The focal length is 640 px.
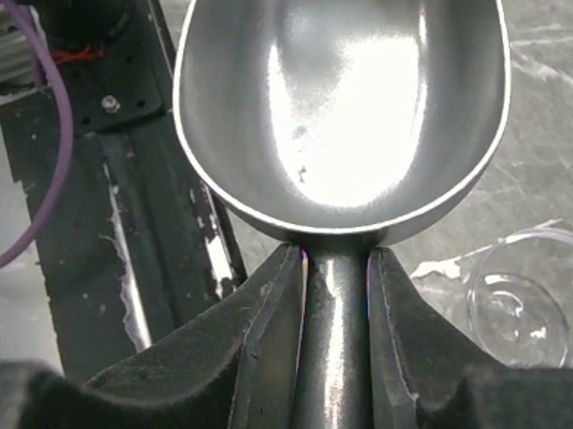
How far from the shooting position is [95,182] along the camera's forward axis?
46.0cm

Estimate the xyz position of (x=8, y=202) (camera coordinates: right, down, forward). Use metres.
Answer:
(-0.190, -0.009, 0.461)

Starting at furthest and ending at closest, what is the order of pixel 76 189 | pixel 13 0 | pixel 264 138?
pixel 76 189
pixel 13 0
pixel 264 138

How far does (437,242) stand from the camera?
0.431m

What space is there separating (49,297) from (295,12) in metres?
0.323

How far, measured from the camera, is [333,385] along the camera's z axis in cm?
12.0

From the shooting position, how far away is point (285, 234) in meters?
0.140

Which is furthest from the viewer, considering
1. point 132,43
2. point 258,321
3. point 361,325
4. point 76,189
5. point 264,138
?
point 132,43

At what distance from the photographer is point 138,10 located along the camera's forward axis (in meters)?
0.507

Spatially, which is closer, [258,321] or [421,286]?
[258,321]

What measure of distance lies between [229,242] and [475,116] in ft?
1.026

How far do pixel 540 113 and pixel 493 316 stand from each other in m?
0.160

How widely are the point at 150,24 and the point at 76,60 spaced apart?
6.3 cm

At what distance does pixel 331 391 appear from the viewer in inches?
4.72

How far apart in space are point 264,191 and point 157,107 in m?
0.336

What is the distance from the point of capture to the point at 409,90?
163 mm

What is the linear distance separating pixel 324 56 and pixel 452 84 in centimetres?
3.6

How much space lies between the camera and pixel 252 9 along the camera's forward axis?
170mm

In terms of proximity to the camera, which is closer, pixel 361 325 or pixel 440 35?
pixel 361 325

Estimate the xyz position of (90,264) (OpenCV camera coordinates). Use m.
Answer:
(-0.128, 0.032, 0.440)

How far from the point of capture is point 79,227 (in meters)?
0.449

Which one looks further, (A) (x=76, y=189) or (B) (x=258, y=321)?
(A) (x=76, y=189)

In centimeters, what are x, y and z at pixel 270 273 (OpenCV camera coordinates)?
(-0.3, 1.1, 12.4)
